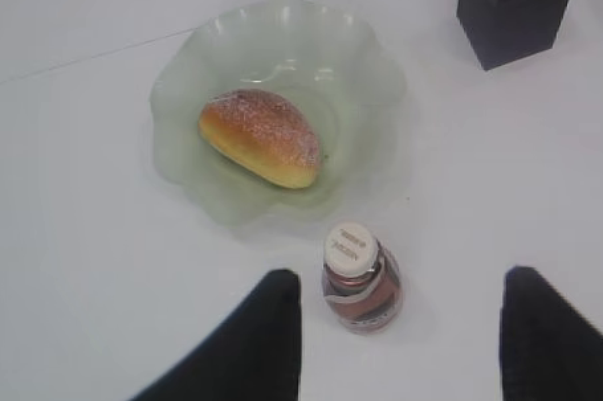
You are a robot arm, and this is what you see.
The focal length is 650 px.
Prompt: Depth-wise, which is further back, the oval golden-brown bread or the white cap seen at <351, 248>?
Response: The oval golden-brown bread

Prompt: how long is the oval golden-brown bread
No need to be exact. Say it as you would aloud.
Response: Eleven centimetres

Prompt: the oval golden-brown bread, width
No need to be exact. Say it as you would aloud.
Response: Seven centimetres

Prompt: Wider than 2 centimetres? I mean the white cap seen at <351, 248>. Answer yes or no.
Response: Yes

